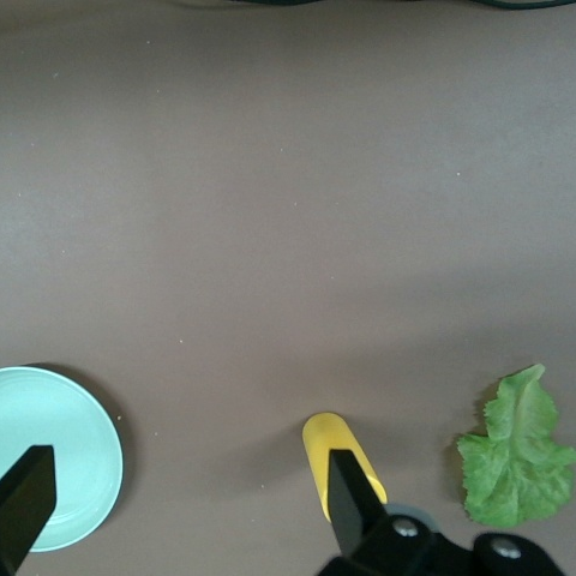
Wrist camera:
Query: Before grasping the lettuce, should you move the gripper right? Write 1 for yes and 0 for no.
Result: 1
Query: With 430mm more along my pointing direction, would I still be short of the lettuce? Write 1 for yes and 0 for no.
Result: 0
